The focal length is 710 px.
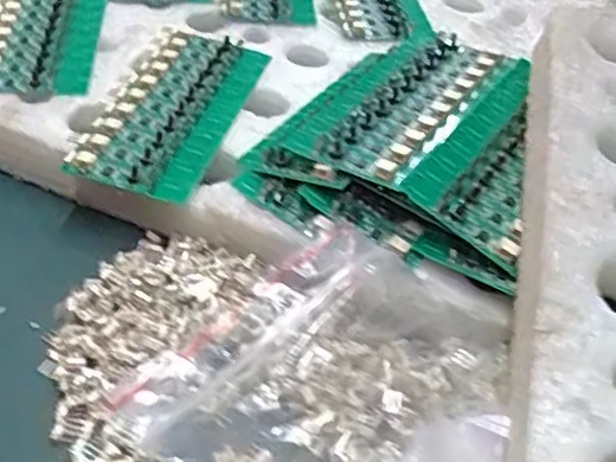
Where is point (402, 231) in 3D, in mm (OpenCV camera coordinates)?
(42, 0, 315)

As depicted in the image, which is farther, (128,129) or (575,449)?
(128,129)

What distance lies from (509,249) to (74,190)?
21.2 cm

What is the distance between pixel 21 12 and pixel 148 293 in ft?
0.702

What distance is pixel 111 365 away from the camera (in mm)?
289

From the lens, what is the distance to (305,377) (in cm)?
29.2

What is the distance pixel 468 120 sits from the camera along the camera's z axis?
346 mm

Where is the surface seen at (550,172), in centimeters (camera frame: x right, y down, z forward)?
(9.4, -2.3, 27.8)

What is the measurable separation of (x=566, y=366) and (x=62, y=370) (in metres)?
0.192

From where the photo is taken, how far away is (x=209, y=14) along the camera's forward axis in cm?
44.9

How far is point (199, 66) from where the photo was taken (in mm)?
399

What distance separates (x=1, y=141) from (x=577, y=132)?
0.901ft

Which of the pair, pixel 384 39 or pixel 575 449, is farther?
pixel 384 39

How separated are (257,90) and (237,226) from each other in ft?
0.362

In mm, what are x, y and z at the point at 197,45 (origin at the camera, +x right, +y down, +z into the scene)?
(-65, -109, 412)

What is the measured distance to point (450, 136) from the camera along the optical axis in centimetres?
33.5

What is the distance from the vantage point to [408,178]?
0.312 meters

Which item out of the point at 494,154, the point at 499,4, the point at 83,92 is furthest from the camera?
the point at 499,4

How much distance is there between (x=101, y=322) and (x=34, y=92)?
140mm

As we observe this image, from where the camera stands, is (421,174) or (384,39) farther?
(384,39)

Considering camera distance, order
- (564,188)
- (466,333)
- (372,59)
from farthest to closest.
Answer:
(372,59) → (466,333) → (564,188)

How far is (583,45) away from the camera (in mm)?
335

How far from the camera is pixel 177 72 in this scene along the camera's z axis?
1.286 ft
